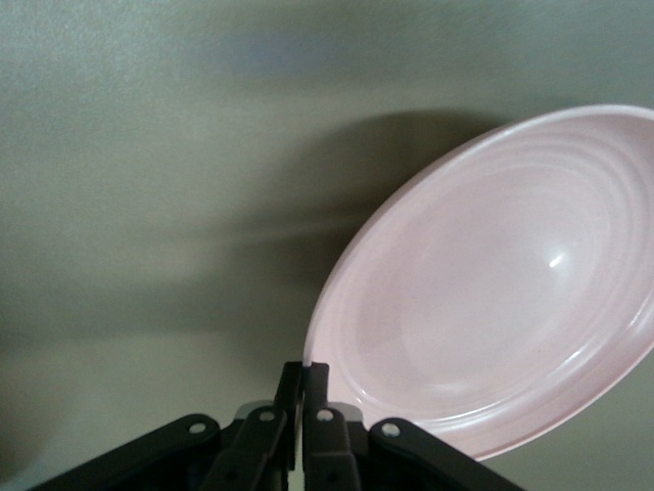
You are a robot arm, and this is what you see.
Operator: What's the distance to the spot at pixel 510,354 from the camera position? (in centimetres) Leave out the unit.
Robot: 23.6
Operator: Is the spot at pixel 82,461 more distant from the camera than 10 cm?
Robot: Yes.
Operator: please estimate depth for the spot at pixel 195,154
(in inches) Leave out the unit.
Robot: 6.9
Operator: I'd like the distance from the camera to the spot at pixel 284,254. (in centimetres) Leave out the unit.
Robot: 20.4
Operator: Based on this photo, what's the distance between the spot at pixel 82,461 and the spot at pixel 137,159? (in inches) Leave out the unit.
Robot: 8.5
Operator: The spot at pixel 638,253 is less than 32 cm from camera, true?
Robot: Yes.
